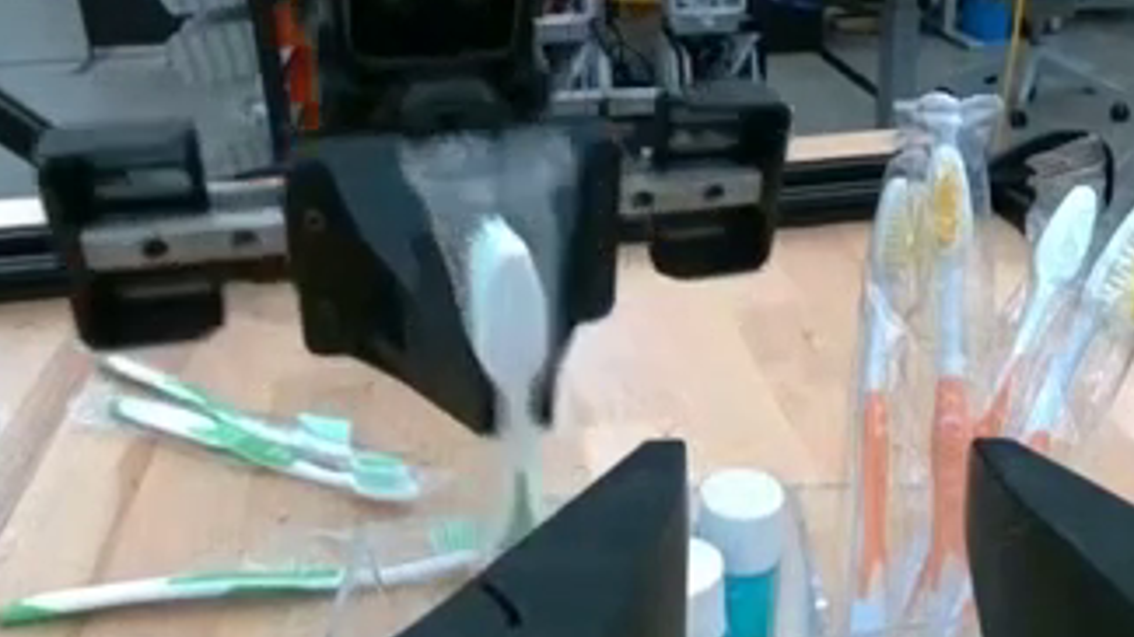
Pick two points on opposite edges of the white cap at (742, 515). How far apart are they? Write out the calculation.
Physical size ≈ 2.9 cm
Opposite edges: (742, 470), (742, 575)
Apparent size = 575 - 470 = 105 px
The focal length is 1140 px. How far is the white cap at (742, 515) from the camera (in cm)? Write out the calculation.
Depth = focal length * physical size / apparent size = 1140 * 2.9 / 105 = 31.5 cm
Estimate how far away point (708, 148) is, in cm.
31.4
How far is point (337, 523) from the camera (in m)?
0.449
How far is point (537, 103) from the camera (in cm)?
29.8
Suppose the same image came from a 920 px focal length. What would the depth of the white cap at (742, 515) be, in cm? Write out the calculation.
Depth = focal length * physical size / apparent size = 920 * 2.9 / 105 = 25.4 cm
